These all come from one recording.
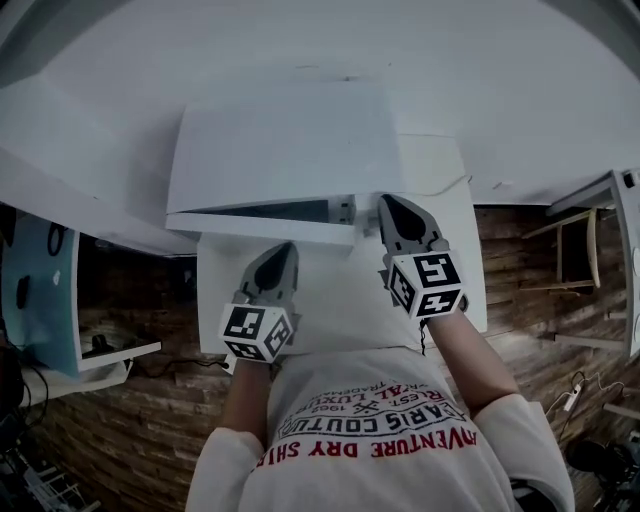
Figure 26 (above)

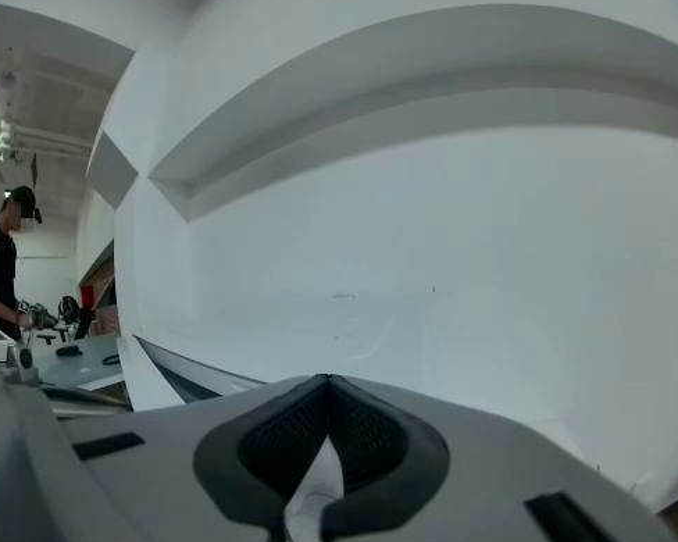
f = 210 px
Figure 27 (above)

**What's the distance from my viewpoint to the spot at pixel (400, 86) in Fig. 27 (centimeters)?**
About 35.3 centimeters

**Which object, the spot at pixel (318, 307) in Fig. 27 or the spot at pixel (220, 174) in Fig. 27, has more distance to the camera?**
The spot at pixel (220, 174) in Fig. 27

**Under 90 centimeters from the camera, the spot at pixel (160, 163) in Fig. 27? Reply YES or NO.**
YES

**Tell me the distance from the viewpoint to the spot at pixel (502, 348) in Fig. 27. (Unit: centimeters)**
About 30.4 centimeters

